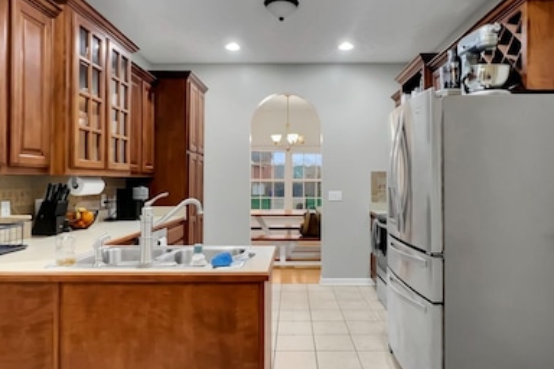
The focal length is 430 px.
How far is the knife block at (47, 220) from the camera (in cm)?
283.4
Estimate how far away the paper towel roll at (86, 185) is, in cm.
331.4
